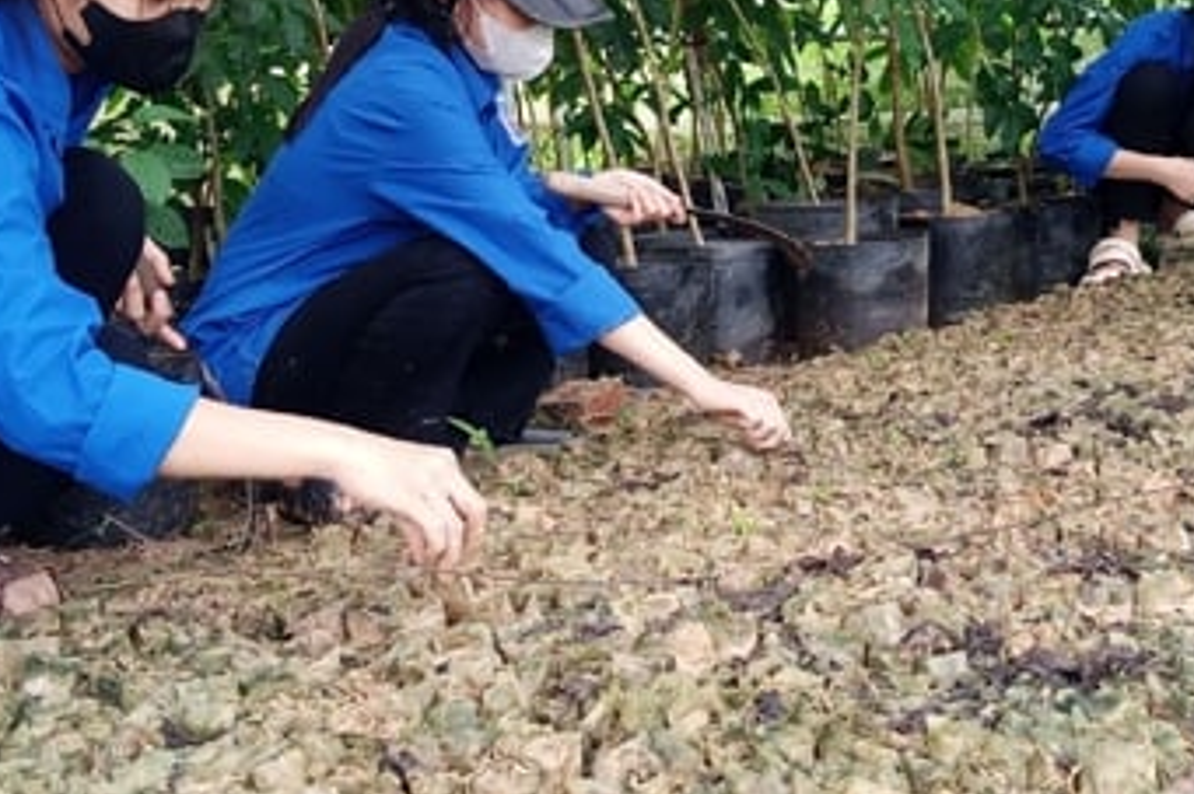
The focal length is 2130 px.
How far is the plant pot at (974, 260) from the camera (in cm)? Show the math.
Edge pixels: (958, 211), (958, 321)
Physical size ~ 24.6 cm
Apparent size = 321 - 211 = 110 px
Distance = focal length * physical size / apparent size = 2130 * 24.6 / 110 = 476.3 cm
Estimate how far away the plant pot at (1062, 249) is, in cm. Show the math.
Edge pixels: (1054, 195), (1054, 290)
Physical size ~ 23.4 cm
Apparent size = 290 - 195 = 95 px
Distance = focal length * physical size / apparent size = 2130 * 23.4 / 95 = 524.7 cm
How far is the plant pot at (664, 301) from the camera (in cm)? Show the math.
Edge pixels: (649, 232), (649, 386)
Physical size ~ 29.2 cm
Apparent size = 386 - 232 = 154 px
Distance = focal length * physical size / apparent size = 2130 * 29.2 / 154 = 403.9 cm
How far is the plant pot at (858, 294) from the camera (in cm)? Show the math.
Edge pixels: (788, 296), (930, 295)
Physical size ~ 28.8 cm
Apparent size = sqrt((930 - 788)**2 + (296 - 295)**2) = 142 px
Distance = focal length * physical size / apparent size = 2130 * 28.8 / 142 = 432.0 cm
